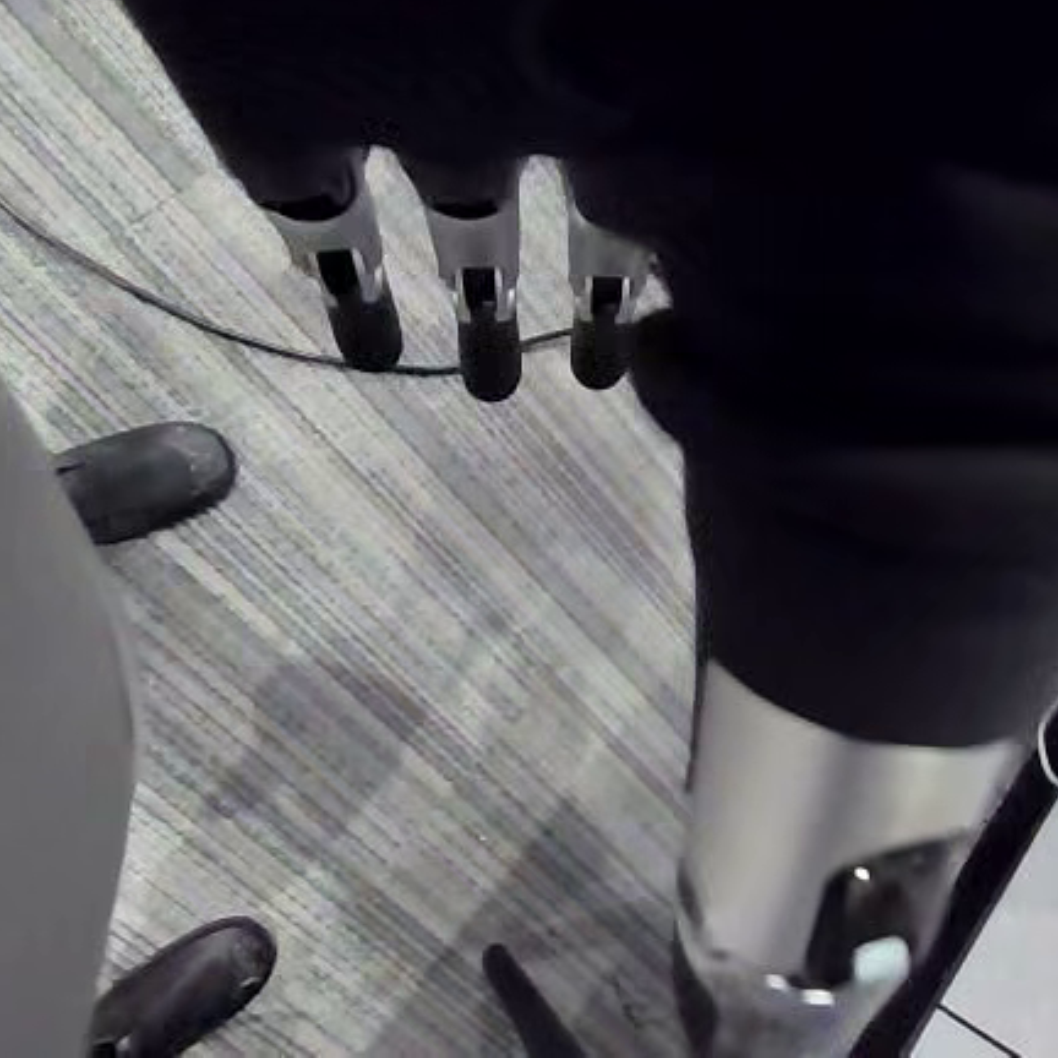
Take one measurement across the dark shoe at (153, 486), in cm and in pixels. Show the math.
Real size: about 7.1 cm
Endpoints: (134, 430), (166, 525)
Apparent size = sqrt((166 - 134)^2 + (525 - 430)^2) = 100 px
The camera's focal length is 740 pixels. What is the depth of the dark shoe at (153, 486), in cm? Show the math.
Distance from the camera = focal length * real size / apparent size = 740 * 7.1 / 100 = 52.5 cm
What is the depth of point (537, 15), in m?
0.052
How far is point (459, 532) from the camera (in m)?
0.637
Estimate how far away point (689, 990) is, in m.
0.104
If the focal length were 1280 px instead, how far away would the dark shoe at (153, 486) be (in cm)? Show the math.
Distance from the camera = focal length * real size / apparent size = 1280 * 7.1 / 100 = 90.9 cm
